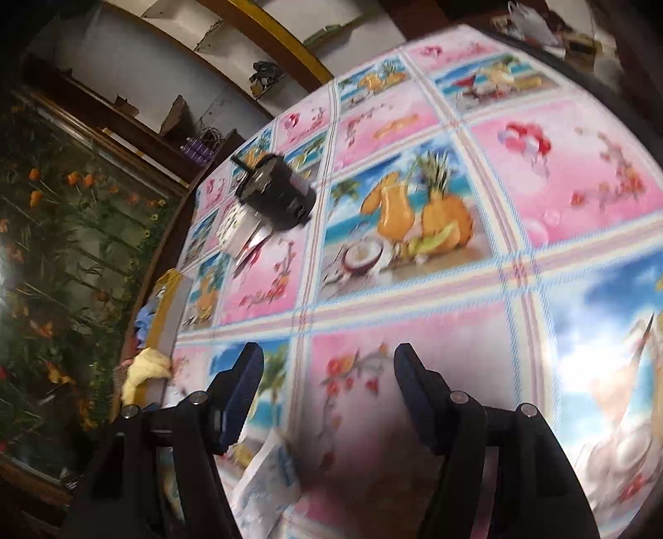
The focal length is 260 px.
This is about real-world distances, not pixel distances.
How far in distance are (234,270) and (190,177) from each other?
153.5 cm

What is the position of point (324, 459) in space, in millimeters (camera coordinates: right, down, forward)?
(-2, 104, 123)

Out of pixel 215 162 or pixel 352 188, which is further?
pixel 215 162

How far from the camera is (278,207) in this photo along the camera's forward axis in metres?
0.23

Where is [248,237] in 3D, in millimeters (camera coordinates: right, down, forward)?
(-89, -48, 273)

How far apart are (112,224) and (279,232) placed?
132.2cm

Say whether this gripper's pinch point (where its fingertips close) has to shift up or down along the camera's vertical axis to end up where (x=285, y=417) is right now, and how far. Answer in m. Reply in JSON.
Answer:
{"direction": "down", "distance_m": 0.057}

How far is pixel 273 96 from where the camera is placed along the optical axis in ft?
3.94

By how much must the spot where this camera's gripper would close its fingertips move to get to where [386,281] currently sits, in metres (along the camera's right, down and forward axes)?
(0.034, -0.036, 0.024)

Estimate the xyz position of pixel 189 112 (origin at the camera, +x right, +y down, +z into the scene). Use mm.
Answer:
(-989, -1194, 1319)

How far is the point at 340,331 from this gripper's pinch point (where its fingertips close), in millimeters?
31

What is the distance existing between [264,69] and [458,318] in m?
1.56

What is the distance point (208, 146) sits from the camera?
1334 millimetres

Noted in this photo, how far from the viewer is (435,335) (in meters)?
0.12

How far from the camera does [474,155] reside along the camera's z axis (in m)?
0.15

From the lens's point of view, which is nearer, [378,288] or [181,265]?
[378,288]

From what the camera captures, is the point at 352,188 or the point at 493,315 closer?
the point at 493,315

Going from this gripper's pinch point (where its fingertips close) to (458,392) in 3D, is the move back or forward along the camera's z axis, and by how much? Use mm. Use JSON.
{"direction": "back", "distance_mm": 56}

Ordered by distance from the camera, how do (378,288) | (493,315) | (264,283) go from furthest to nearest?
(264,283) > (378,288) > (493,315)

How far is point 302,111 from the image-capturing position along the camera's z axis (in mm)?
404

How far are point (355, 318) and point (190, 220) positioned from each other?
1.43m

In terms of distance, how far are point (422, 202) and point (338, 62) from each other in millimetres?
1451

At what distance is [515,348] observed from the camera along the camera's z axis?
90mm

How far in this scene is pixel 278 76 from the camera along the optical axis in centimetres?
105.0

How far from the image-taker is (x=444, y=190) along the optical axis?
0.499ft

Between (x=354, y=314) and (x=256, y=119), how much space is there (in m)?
1.76

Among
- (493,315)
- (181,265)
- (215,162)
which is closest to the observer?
(493,315)
